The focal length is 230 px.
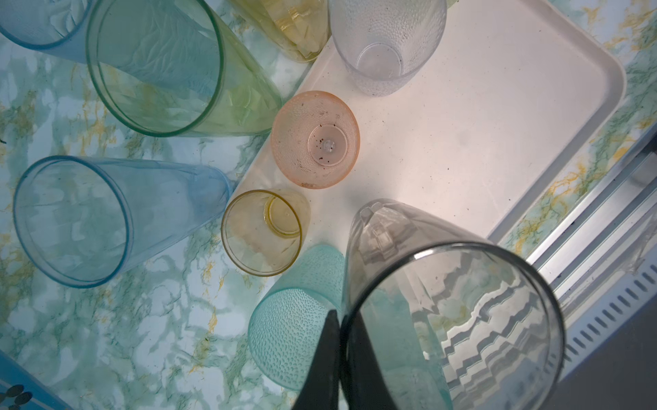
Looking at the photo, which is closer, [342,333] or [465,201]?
[342,333]

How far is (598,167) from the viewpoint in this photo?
0.808 ft

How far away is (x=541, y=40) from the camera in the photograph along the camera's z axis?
9.15 inches

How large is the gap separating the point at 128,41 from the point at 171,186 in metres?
0.09

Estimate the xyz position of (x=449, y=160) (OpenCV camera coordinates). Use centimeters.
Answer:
(11.7, -3.0, 25.5)

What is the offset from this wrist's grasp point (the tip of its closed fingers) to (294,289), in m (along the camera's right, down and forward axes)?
(-0.035, 0.017, 0.073)

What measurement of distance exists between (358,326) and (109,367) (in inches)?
18.44

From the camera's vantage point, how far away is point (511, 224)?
249mm

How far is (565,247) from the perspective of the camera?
0.852 ft

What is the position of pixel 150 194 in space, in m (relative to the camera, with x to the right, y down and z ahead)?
(-0.138, 0.003, 0.164)

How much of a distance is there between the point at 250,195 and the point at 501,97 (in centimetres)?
26.8

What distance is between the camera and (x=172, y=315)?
31.4 centimetres

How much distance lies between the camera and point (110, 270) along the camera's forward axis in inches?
6.17

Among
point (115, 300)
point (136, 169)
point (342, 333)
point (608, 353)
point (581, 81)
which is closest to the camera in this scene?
point (342, 333)

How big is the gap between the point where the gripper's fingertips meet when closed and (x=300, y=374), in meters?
0.12

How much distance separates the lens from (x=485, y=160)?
25.2 cm

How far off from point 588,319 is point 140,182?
461mm

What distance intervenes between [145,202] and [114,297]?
0.27 m

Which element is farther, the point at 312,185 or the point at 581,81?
the point at 581,81

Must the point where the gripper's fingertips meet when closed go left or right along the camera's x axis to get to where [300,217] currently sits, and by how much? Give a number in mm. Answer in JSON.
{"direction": "left", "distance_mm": 36}

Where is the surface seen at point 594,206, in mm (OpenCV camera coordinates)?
(275, 18, 252)

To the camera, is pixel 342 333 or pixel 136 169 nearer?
pixel 342 333

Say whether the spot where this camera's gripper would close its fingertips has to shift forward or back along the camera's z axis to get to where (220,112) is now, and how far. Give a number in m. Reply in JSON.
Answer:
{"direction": "forward", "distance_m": 0.048}

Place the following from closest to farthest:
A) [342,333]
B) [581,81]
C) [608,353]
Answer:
[342,333] < [581,81] < [608,353]

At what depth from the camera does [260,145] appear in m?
0.28

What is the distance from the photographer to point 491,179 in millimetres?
254

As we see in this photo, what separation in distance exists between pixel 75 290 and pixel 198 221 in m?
0.28
